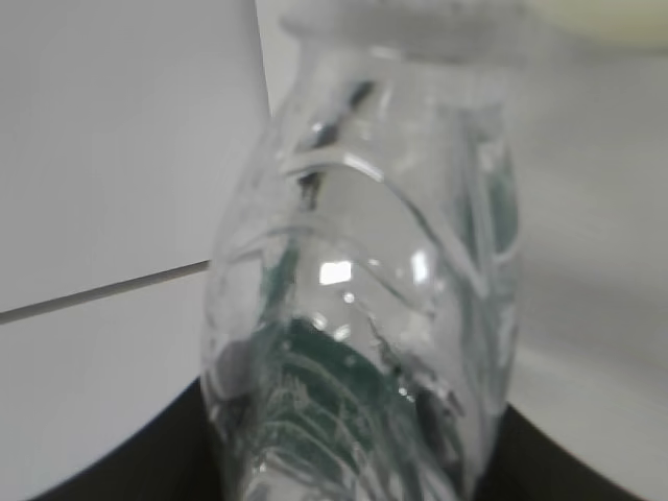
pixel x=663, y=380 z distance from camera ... 21.7 centimetres
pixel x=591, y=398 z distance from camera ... 24.6 centimetres
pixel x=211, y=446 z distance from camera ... 8.3 centimetres
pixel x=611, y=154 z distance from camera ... 21.5 centimetres
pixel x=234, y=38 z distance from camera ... 42.1 centimetres
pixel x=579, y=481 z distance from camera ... 7.0 centimetres
